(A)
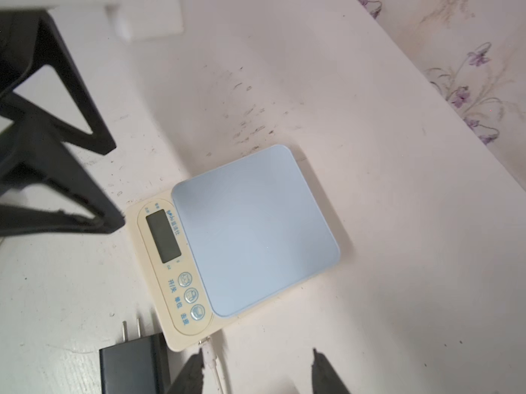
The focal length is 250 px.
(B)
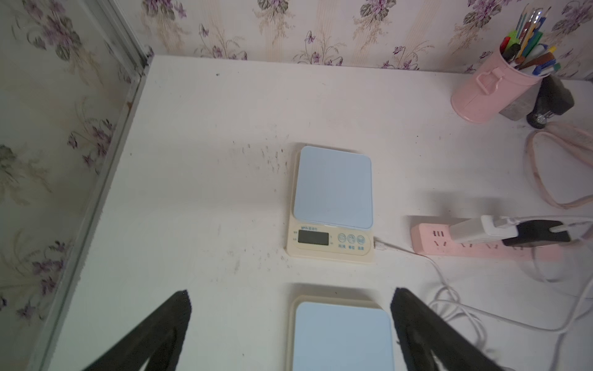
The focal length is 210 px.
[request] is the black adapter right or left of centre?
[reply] Right.
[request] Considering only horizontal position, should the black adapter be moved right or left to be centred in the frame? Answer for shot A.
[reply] Right.
